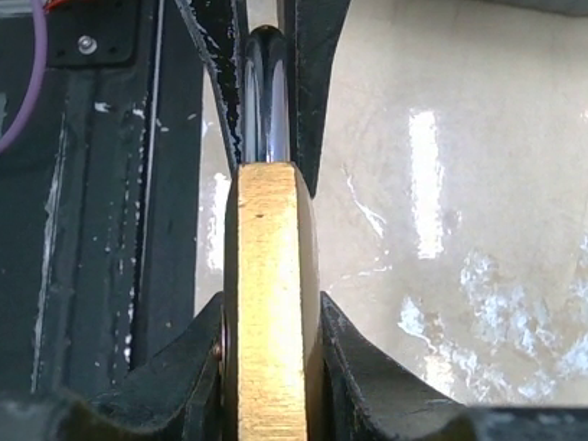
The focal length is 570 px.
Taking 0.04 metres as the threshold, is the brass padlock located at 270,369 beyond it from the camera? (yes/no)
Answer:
Yes.
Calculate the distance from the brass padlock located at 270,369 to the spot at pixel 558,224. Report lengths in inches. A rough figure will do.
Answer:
13 inches.
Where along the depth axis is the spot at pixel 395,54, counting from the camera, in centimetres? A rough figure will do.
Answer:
41 centimetres.
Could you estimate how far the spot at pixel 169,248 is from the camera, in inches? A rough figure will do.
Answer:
15 inches.
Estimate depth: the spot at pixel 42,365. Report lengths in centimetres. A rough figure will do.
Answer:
36 centimetres.
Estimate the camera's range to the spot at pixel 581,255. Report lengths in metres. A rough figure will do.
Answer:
0.36 metres.
